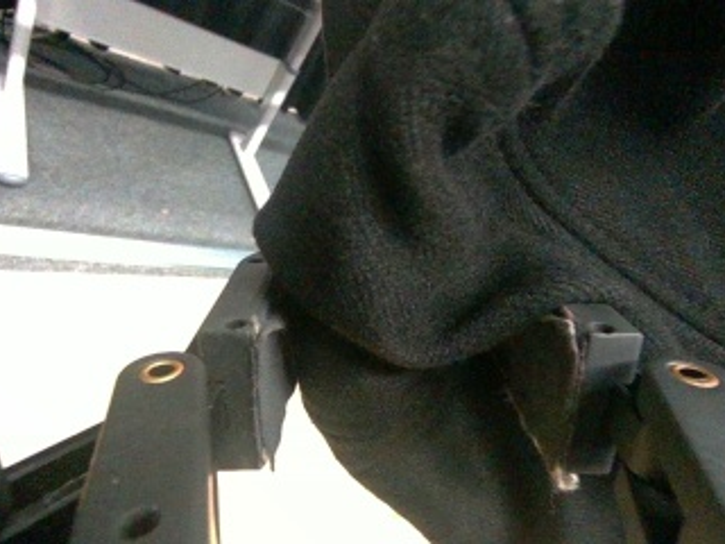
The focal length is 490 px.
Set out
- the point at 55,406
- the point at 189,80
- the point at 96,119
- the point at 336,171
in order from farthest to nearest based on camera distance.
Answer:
the point at 189,80
the point at 96,119
the point at 55,406
the point at 336,171

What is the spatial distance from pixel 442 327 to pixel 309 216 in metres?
0.03

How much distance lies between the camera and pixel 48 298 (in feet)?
1.20

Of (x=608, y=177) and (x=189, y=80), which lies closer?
(x=608, y=177)

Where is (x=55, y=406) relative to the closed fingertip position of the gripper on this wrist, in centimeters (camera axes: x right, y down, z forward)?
(-20.8, 8.1, 20.2)

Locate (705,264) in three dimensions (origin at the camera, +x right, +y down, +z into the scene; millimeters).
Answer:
(92, -2, 133)

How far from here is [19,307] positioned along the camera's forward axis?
1.135 feet

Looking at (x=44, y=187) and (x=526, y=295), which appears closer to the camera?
(x=526, y=295)

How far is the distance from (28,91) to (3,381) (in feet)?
4.76

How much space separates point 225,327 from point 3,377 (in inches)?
12.56

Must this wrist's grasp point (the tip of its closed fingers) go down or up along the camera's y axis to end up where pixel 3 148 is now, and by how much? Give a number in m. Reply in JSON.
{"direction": "up", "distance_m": 0.309}

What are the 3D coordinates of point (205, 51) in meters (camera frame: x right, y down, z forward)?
(-0.491, -0.689, 1.517)

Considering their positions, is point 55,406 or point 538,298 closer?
point 538,298

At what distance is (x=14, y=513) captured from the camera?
0.06 metres

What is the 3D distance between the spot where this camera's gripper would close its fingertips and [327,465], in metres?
0.33

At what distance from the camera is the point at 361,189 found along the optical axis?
0.08 m

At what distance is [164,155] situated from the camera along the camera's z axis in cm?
156.7

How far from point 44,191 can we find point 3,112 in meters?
0.26

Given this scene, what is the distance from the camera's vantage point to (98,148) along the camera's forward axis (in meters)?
1.41

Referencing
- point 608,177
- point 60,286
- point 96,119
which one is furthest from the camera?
point 96,119

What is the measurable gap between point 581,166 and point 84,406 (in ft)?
1.11

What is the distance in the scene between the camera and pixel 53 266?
1071 millimetres

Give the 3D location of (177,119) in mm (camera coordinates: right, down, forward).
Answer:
(-663, -549, 1748)

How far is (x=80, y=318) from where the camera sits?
367 millimetres

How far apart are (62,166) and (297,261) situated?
146.4cm

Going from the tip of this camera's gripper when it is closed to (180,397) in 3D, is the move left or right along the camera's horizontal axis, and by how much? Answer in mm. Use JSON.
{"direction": "left", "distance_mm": 31}

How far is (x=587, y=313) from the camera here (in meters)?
0.08
